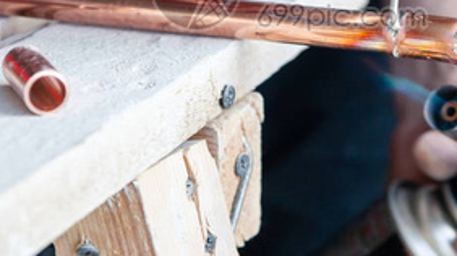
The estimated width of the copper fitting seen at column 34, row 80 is 1.6 centimetres.
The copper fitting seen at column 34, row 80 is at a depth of 54.3 centimetres.
